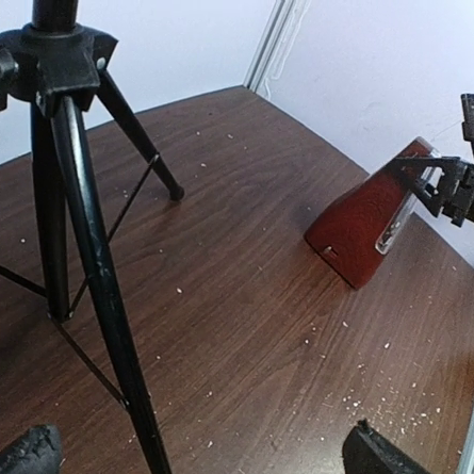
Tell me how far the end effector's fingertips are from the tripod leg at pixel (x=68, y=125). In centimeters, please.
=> 12.2 cm.
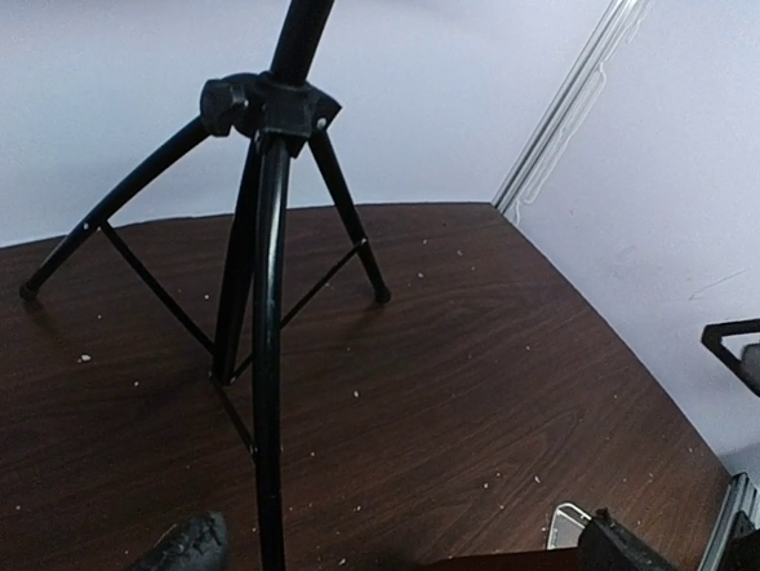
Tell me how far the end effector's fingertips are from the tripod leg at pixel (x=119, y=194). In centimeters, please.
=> 25.8 cm.
